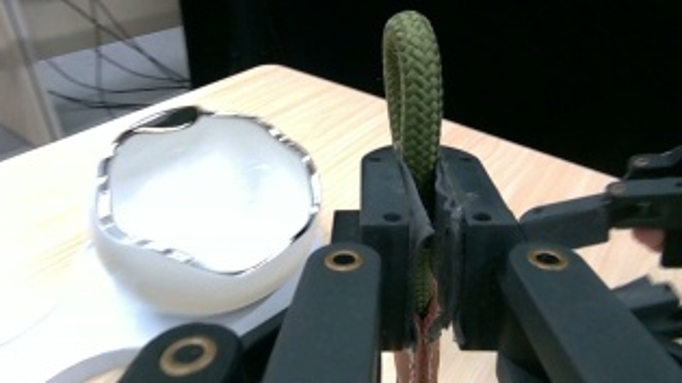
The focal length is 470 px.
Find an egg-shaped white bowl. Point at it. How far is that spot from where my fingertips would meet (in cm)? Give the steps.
Where the fingertips would meet: at (418, 182), depth ~ 11.4 cm
Egg-shaped white bowl: at (208, 200), depth ~ 33.0 cm
Ahead = object depth - fingertip depth = 33.0 - 11.4 = 21.6 cm
Right of the fingertips ~ -12.9 cm
Down from the fingertips ~ 2.7 cm
Total distance = sqrt(ahead**2 + right**2 + down**2) = sqrt(21.6**2 + (-12.9)**2 + 2.7**2) = 25.3 cm
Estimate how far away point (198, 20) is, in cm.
139.6
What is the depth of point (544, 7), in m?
0.94
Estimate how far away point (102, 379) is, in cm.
26.6
